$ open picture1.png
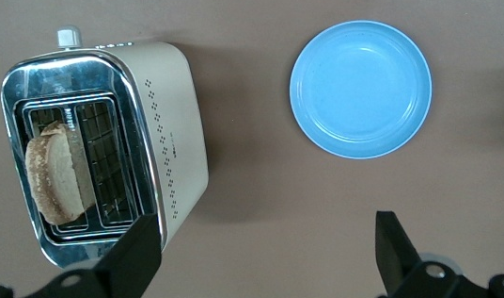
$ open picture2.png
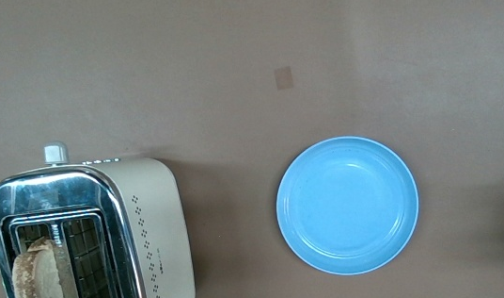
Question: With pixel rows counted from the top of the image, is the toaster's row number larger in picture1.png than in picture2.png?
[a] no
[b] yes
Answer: a

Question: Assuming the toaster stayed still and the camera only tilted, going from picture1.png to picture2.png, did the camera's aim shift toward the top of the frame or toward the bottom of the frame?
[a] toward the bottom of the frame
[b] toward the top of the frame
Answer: b

